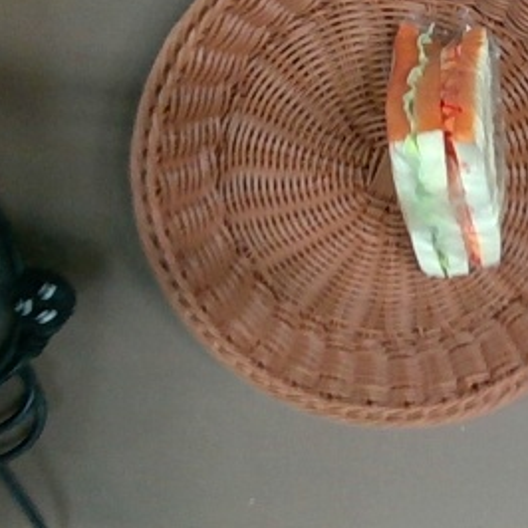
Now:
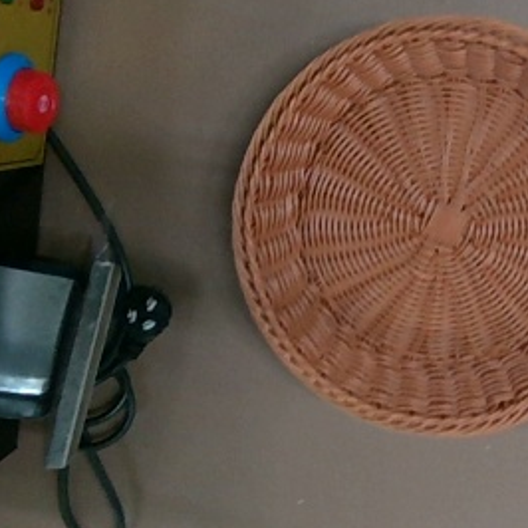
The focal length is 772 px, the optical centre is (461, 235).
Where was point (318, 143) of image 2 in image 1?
[234, 85]
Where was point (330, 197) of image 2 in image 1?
[254, 150]
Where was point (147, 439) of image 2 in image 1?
[65, 443]
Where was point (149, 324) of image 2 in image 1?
[48, 315]
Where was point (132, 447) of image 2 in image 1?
[48, 453]
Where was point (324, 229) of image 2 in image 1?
[250, 189]
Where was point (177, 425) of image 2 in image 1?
[99, 426]
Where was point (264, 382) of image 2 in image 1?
[197, 371]
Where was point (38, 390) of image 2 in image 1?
out of view
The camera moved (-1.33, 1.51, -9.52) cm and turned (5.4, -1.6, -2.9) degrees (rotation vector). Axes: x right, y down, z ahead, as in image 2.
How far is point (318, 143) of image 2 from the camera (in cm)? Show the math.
In image 1: (234, 85)
Lens distortion: small
Without the rotation = (234, 85) rotated by (-5.4, 1.6, 2.9) degrees = (266, 150)
Shift in x = 266 - 318 = -52 px
Pixels from centre = 266 - 461 = -195 px
Depth = (focal length * move right - pixels from centre * move ahead) / shift = (772 * (-1.33) - (-195) * (-9.52)) / (-52) = (-1026.76 - 1856.4) / (-52) = -2883.16 / (-52) = 55.4 cm
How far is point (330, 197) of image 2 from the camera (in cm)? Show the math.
In image 1: (254, 150)
Lens distortion: small
Without the rotation = (254, 150) rotated by (-5.4, 1.6, 2.9) degrees = (281, 214)
Shift in x = 281 - 330 = -49 px
Pixels from centre = 281 - 461 = -180 px
Depth = (focal length * move right - pixels from centre * move ahead) / shift = (772 * (-1.33) - (-180) * (-9.52)) / (-49) = (-1026.76 - 1713.6) / (-49) = -2740.36 / (-49) = 55.9 cm
